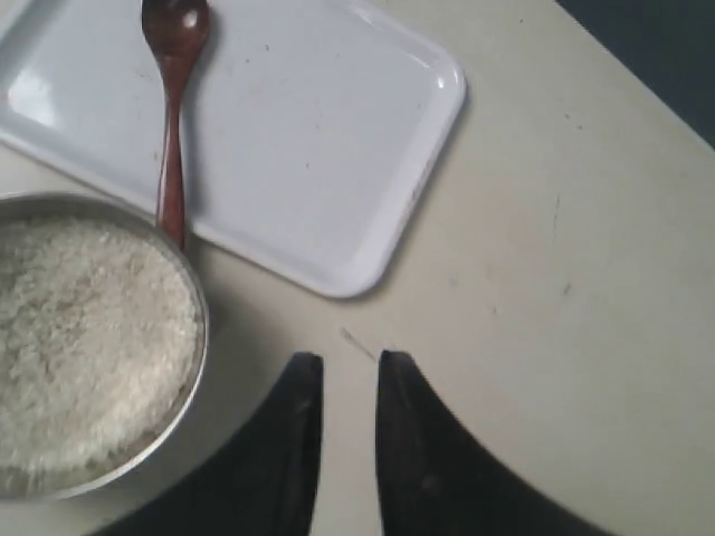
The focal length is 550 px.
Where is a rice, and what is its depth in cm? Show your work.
Location: (101, 326)
Opposite edges: (99, 221), (99, 461)
Size in pixels = 461 - 221 = 240 px
Real size ≈ 11.4 cm
Distance = focal length · real size / size in pixels = 550 · 11.4 / 240 = 26.1 cm
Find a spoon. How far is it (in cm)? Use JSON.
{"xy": [174, 25], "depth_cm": 33.9}
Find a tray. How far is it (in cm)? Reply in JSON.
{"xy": [324, 106], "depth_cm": 35.6}
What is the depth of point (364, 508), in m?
0.324
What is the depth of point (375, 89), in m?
0.367
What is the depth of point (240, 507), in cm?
6.4
